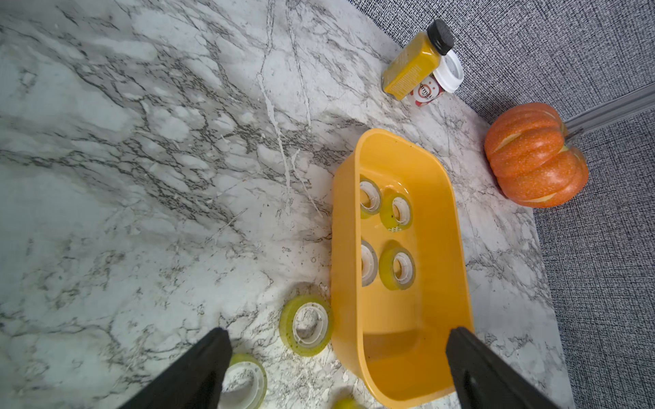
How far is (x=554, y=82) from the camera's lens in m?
0.53

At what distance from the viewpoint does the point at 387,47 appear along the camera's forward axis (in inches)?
16.29

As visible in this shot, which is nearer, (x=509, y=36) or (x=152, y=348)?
(x=152, y=348)

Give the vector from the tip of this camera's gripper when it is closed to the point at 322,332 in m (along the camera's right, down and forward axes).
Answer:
(-0.011, 0.056, 0.113)

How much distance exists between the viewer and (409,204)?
30.8cm

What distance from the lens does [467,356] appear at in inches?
3.14

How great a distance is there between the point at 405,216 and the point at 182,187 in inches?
9.84

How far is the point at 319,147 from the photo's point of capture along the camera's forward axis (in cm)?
27.5

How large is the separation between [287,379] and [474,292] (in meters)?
0.32

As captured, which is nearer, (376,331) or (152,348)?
(152,348)

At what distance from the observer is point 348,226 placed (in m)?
0.21

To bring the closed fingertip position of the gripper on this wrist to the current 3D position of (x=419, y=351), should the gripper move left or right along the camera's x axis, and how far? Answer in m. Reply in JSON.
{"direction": "right", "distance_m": 0.098}

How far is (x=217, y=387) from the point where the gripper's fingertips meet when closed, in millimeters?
47

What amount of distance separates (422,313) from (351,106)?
27.5cm

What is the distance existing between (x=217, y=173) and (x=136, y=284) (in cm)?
9.6

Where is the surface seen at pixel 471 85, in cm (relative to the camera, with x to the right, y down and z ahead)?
(32.5, -27.3, 54.3)

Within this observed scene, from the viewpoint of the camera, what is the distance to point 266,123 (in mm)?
244

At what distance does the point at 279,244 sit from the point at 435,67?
1.034 ft

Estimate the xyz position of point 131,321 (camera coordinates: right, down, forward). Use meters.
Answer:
(-0.136, 0.071, 0.153)

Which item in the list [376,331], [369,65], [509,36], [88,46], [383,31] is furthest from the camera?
[509,36]

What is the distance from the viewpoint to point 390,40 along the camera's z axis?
42.6cm

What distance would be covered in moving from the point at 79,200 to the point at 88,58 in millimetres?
105

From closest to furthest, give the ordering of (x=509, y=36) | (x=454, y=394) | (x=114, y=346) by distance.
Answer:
1. (x=114, y=346)
2. (x=454, y=394)
3. (x=509, y=36)

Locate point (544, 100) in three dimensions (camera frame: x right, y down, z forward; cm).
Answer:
(52.2, -25.3, 56.9)

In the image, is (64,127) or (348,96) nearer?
(64,127)

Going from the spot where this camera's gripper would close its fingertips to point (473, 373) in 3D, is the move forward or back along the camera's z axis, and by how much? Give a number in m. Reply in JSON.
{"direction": "back", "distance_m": 0.019}

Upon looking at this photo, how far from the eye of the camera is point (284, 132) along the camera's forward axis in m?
0.25
